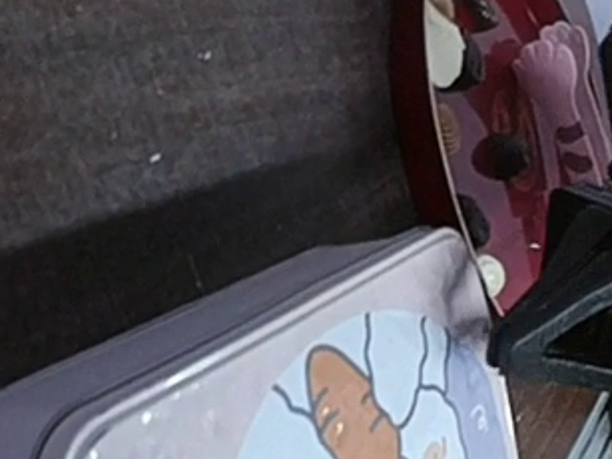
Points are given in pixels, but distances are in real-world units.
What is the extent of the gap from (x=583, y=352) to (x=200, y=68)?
17.5 cm

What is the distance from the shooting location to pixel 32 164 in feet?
0.606

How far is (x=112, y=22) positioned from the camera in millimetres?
212

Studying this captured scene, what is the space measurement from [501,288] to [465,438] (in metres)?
0.151

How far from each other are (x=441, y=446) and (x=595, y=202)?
0.385ft

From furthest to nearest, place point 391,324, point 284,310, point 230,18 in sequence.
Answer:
point 230,18, point 391,324, point 284,310

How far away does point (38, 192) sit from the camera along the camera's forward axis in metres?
0.185

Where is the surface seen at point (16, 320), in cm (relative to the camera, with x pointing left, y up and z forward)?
(8.1, -2.6, 17.5)

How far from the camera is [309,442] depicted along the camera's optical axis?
0.166 meters

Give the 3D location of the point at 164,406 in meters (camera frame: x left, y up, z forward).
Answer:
(0.030, -0.038, 0.138)

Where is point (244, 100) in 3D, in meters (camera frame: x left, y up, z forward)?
(0.024, 0.049, 0.254)

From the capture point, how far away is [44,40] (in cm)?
19.2

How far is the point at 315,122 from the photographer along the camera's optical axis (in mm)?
285

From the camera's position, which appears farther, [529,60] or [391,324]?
[529,60]

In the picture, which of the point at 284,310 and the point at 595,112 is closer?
the point at 284,310

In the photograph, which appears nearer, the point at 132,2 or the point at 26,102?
the point at 26,102

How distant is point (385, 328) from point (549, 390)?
0.290 metres

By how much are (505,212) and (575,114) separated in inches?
3.79

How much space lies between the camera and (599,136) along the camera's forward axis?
45.8cm

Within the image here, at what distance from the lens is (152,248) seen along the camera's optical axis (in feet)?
0.702

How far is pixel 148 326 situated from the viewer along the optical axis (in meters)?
0.199

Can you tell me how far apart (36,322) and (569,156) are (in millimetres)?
385

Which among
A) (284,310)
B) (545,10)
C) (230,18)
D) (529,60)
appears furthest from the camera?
(545,10)
